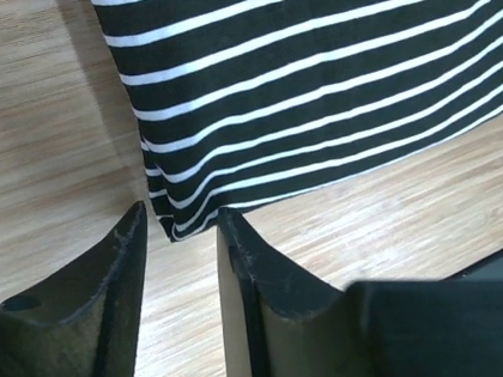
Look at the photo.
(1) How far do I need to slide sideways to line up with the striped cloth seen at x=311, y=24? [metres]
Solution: Looks like 0.034 m to the right.
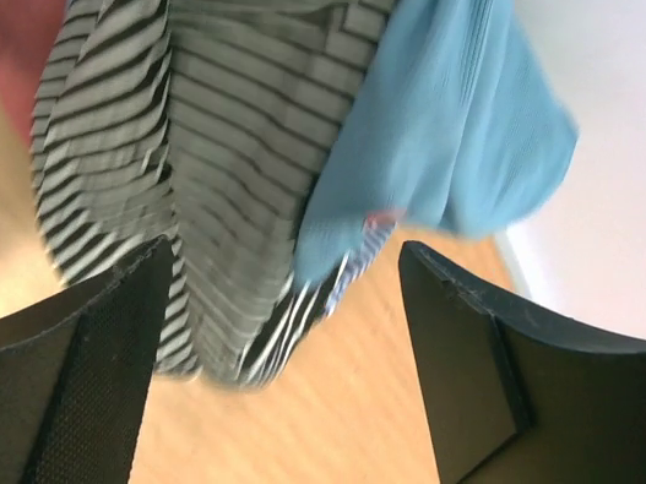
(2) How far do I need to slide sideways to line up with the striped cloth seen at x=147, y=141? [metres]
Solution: Looks like 0.063 m to the left.
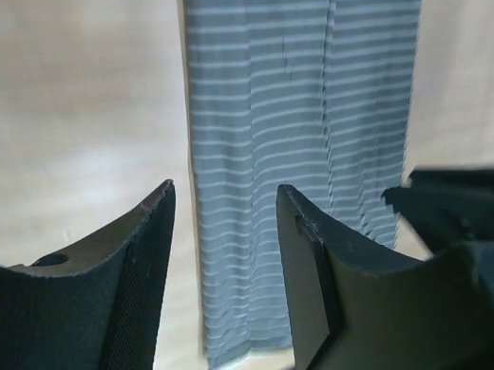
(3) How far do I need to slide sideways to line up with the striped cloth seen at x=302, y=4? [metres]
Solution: Looks like 0.047 m to the right.
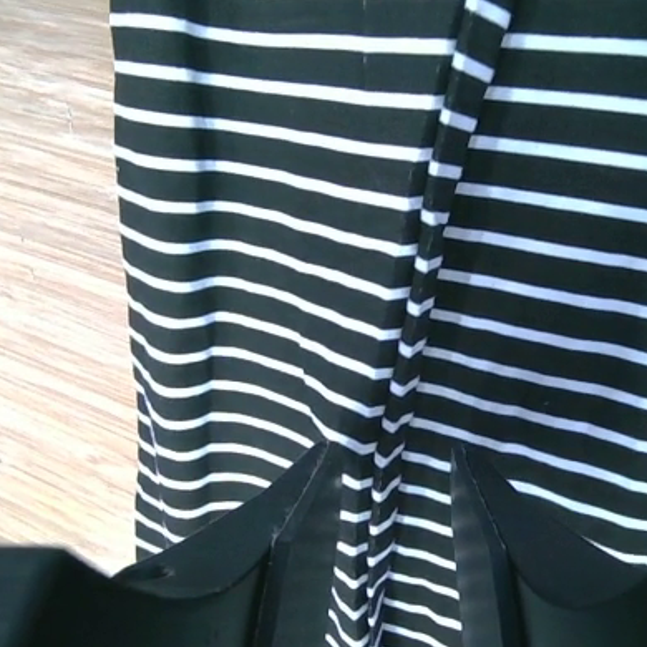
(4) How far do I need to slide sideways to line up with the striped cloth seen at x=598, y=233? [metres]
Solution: Looks like 0.041 m to the right.
